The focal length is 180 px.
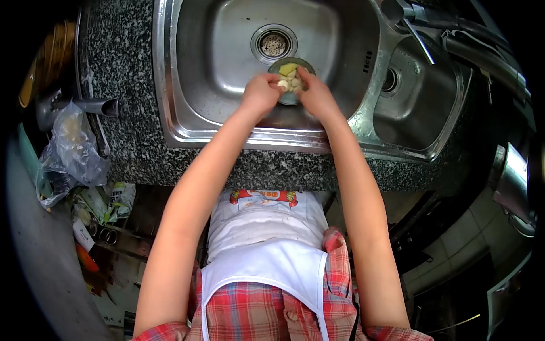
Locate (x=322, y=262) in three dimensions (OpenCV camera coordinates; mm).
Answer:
(69, 125, 230)

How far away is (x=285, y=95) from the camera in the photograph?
376 mm

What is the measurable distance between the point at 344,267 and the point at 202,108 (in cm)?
36.4

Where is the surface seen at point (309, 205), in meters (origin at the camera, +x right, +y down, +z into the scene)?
(0.091, 0.075, 0.461)

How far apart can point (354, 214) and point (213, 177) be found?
0.223 meters

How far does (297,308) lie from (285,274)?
41 mm

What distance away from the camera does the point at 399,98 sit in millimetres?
414

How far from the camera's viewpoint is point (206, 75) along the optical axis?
1.076ft

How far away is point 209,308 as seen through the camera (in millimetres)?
144

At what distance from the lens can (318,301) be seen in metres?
0.163

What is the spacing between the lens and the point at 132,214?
720 mm

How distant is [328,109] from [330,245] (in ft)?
0.776

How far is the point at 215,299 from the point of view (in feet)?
0.504

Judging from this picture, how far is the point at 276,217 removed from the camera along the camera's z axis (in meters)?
0.396

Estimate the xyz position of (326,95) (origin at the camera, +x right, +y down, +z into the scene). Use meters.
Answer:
(0.089, -0.143, 0.274)

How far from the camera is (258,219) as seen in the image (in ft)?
1.291

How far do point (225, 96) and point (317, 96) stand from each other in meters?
0.219

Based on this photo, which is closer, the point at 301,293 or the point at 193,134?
the point at 301,293

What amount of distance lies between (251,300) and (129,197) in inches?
41.06
